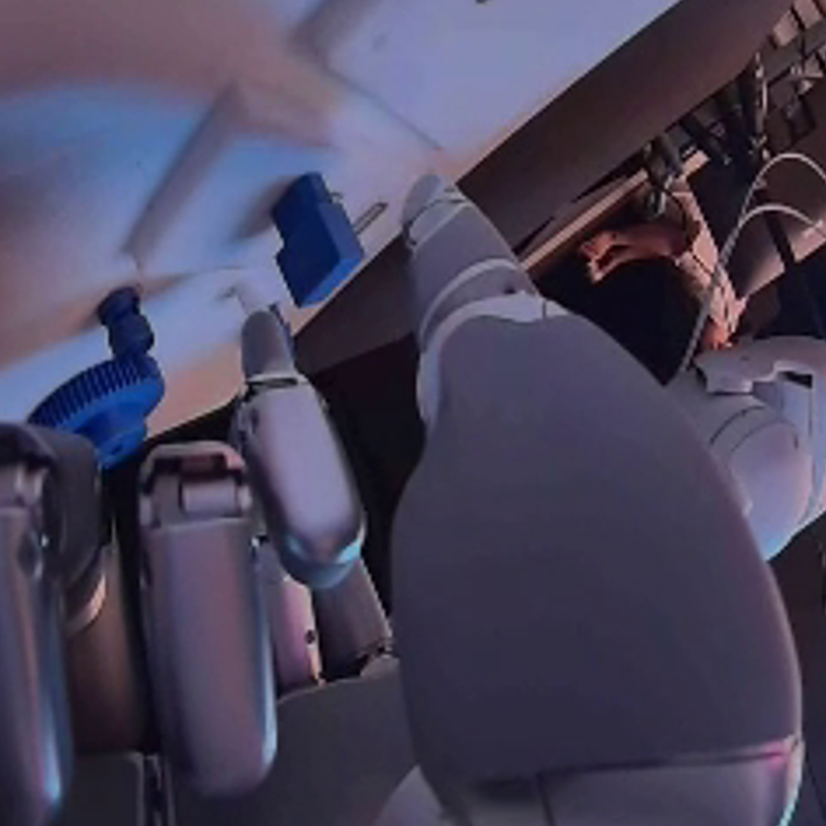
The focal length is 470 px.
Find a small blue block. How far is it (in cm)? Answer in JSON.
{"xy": [316, 229], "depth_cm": 12.7}
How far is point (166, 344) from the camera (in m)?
0.18
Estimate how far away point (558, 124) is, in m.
0.26
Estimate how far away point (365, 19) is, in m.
0.09
